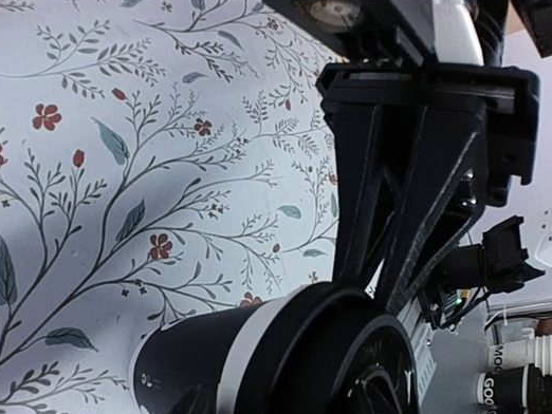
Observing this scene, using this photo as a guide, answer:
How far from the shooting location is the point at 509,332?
74.4 centimetres

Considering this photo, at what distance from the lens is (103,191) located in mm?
177

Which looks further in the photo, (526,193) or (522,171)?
(526,193)

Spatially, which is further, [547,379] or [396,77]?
[547,379]

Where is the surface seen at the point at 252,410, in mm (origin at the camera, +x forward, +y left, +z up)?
(86, 6, -54)

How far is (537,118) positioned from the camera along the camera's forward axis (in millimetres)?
109

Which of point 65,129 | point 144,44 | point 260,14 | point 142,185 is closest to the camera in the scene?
point 65,129

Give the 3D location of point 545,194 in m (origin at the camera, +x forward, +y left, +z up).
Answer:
(0.536, -0.494, 0.027)

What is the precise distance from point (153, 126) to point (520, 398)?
2.307ft

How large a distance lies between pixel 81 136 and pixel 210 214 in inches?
3.65

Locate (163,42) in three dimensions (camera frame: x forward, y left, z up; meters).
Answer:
(0.227, 0.079, 0.115)

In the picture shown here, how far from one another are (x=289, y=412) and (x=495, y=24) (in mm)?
196

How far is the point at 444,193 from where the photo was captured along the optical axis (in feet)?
0.375

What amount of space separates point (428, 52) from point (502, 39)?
3.98 inches

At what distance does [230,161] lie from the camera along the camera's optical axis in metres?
0.247

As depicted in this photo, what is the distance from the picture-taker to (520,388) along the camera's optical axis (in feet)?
1.596

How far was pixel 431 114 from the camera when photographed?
4.73 inches

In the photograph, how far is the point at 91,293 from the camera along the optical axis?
15.9cm

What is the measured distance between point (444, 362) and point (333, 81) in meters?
0.455

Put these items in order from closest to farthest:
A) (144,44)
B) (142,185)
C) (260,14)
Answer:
(142,185) → (144,44) → (260,14)

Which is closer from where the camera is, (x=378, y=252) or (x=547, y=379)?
(x=378, y=252)

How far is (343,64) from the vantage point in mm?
157

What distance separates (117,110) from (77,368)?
143mm
